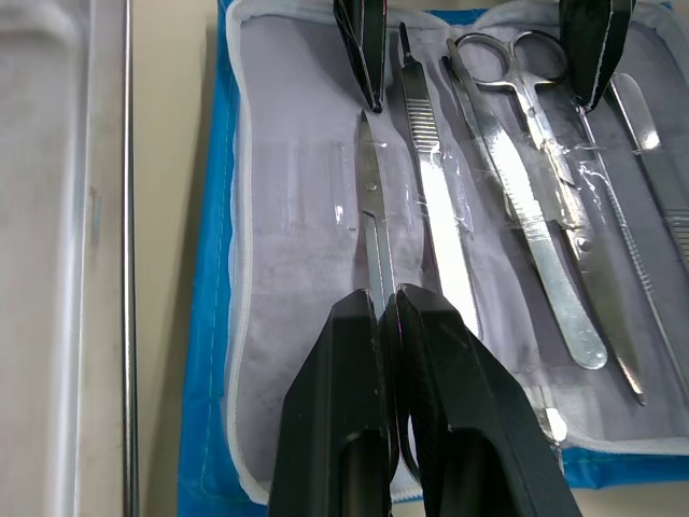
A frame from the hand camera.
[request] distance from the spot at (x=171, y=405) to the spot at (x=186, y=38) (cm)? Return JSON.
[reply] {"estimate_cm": 13.5}
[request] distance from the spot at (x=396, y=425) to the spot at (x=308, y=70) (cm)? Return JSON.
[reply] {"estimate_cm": 12.4}
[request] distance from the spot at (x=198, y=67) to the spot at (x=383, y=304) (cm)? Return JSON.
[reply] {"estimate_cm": 11.6}
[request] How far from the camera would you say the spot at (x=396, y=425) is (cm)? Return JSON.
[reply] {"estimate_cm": 7.8}
